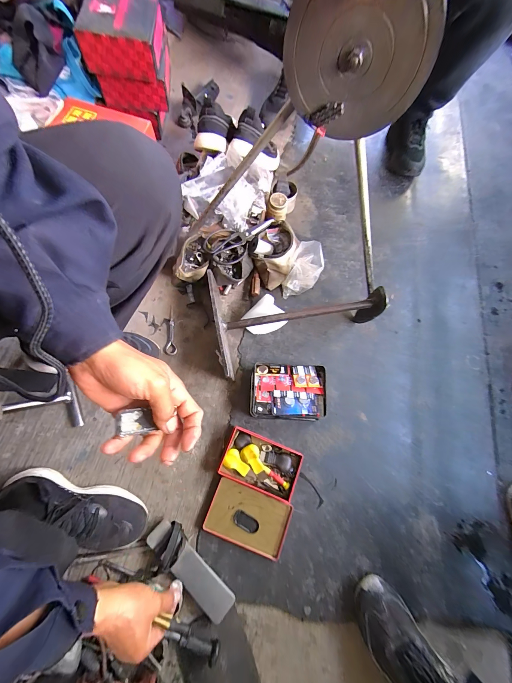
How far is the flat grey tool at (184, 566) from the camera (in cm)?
50.9
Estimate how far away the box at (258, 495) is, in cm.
54.6
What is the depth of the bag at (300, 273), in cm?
68.2
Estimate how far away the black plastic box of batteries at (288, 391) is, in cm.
60.7
